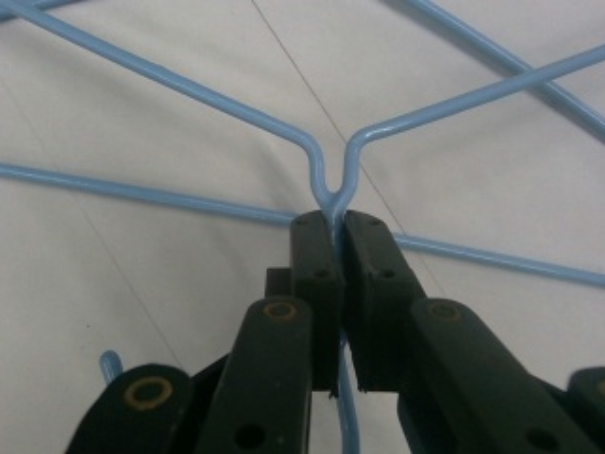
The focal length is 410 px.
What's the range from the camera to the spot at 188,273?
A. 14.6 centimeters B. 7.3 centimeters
A
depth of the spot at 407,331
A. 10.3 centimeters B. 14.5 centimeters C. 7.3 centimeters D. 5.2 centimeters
C
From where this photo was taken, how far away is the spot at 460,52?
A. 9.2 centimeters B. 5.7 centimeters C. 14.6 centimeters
C
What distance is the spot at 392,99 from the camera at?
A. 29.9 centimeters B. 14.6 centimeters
B
